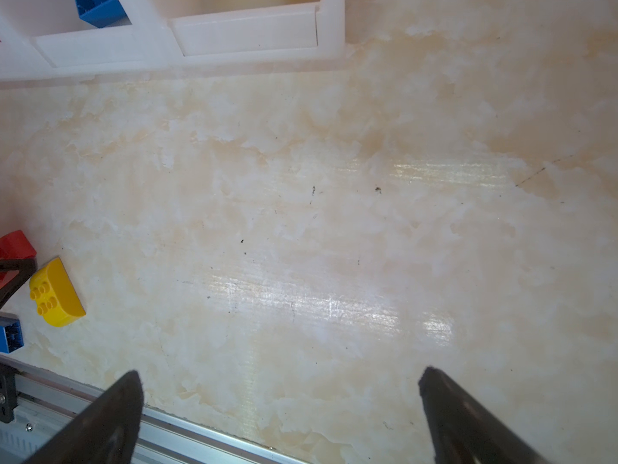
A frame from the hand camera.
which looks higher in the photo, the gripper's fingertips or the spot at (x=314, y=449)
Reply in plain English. In the photo, the gripper's fingertips appear higher than the spot at (x=314, y=449).
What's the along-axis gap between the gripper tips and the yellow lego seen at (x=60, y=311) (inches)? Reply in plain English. Moving straight along its axis, the tool tip reaches the level of the yellow lego seen at (x=60, y=311) after 6.4 inches.
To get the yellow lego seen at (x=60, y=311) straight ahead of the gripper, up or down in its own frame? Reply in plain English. In the gripper frame, the vertical direction toward the yellow lego seen at (x=60, y=311) is down.
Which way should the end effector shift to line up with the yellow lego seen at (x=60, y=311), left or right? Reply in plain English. Relative to the end effector, the yellow lego seen at (x=60, y=311) falls on the left.
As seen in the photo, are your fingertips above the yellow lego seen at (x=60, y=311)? No.
